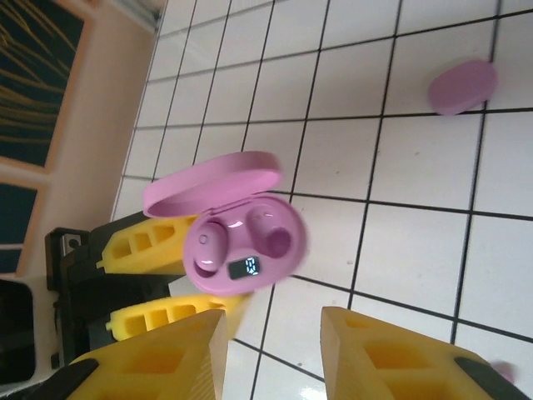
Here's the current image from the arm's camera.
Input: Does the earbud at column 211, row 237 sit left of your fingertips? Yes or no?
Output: yes
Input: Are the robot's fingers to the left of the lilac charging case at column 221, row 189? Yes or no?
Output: no
